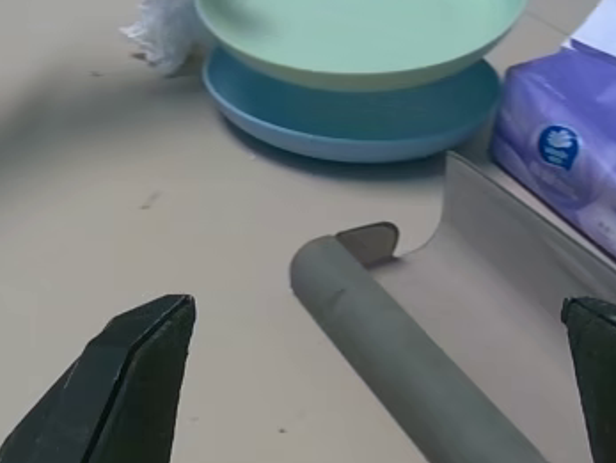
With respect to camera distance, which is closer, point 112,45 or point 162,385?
point 162,385

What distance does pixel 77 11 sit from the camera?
0.566 m

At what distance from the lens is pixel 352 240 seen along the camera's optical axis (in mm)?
308

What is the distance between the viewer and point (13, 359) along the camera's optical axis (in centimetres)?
26.5

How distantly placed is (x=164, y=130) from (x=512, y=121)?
7.87 inches

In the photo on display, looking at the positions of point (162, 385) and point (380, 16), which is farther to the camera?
point (380, 16)

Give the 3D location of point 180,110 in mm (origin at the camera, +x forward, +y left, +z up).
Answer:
(440, 80, 76)

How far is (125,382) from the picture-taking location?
3.73 inches

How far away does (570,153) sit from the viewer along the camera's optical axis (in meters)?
0.346

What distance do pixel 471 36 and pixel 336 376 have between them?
0.788ft

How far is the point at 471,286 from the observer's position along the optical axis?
0.308 meters

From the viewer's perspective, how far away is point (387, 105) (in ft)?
1.429

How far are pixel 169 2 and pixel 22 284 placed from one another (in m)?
0.253

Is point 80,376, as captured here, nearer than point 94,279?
Yes

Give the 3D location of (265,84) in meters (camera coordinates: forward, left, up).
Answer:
(0.439, 0.026, 0.092)

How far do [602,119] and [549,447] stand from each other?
0.177m

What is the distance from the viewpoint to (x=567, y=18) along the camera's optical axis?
0.632m
